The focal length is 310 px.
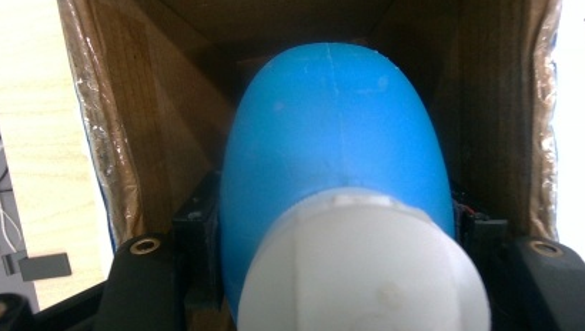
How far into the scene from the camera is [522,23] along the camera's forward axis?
64mm

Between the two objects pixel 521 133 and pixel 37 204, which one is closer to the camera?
pixel 521 133

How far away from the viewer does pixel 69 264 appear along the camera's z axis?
10.75 inches

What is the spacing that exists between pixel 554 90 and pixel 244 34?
0.128 m

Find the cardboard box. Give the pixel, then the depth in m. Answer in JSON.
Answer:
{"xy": [140, 123], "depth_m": 0.082}

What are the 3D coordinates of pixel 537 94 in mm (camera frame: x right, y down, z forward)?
(50, -14, 63)

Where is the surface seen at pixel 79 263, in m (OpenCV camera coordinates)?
(-0.189, 0.087, 0.273)

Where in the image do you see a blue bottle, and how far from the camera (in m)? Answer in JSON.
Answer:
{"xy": [333, 159], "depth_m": 0.062}

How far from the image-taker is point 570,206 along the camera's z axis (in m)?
0.226

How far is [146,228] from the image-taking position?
0.070m

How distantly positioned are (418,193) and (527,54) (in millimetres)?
36

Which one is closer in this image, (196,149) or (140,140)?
(140,140)

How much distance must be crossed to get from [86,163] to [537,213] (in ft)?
0.981

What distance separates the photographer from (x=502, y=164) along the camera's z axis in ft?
0.221

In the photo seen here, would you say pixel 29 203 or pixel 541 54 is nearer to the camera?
pixel 541 54

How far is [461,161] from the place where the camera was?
8.6 cm

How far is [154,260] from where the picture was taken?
2.46 inches

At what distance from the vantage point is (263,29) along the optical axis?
151 millimetres

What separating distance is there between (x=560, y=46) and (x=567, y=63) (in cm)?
1.3
